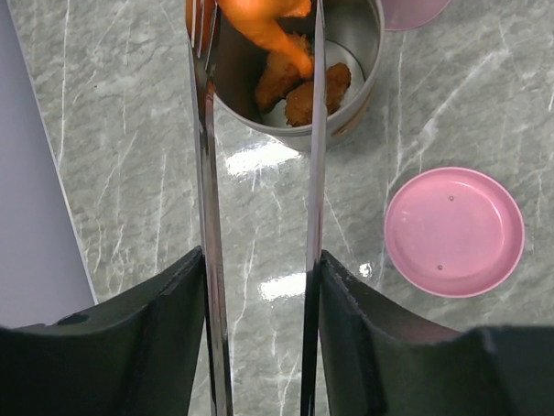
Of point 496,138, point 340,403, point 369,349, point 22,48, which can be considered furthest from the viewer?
point 22,48

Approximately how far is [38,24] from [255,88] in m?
0.27

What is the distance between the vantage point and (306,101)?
1.021 feet

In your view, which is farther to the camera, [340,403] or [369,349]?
[340,403]

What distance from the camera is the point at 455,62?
322 millimetres

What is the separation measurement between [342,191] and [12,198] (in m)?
0.34

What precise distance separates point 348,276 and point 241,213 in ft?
0.88

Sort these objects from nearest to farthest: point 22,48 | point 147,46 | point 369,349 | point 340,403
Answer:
point 369,349 → point 340,403 → point 147,46 → point 22,48

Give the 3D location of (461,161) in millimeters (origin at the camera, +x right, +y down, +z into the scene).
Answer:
(169, -42, 328)

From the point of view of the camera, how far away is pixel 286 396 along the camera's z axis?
379mm

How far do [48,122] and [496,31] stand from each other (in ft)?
1.53

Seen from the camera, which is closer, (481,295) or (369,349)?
(369,349)

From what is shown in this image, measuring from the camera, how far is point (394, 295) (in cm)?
34.9

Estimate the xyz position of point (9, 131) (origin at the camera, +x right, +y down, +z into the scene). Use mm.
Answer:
(-293, -84, 389)

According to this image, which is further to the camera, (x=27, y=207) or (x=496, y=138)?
(x=27, y=207)

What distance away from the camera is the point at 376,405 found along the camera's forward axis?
0.209ft

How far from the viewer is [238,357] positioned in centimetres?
38.5

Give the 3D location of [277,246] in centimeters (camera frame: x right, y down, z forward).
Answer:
(0.1, 3.9, 36.6)

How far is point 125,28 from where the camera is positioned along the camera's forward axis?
14.81 inches

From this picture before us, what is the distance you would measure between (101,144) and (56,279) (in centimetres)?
16.2

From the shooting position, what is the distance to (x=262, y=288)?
1.225 feet

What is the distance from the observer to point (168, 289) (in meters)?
0.10

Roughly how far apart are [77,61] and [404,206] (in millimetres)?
377
